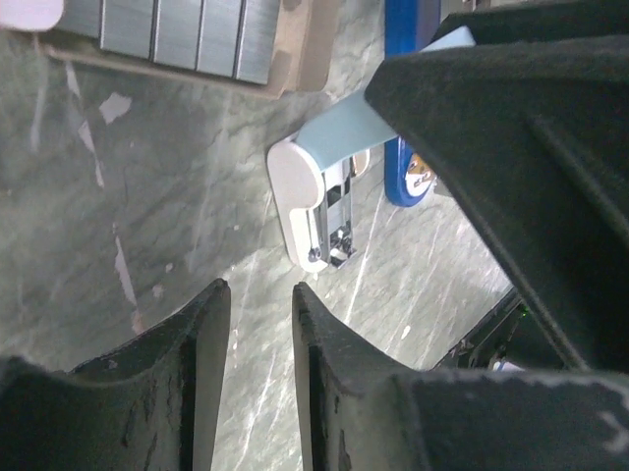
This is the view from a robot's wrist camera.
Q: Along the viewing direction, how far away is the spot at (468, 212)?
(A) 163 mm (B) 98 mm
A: (B) 98 mm
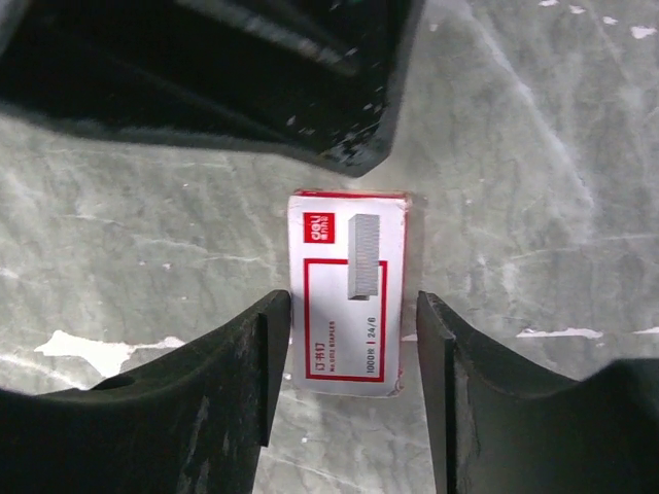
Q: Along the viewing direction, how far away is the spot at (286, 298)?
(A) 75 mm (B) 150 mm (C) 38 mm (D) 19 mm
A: (B) 150 mm
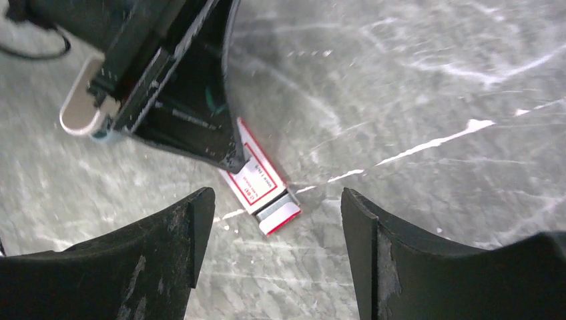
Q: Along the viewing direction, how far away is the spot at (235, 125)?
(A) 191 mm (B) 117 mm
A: (A) 191 mm
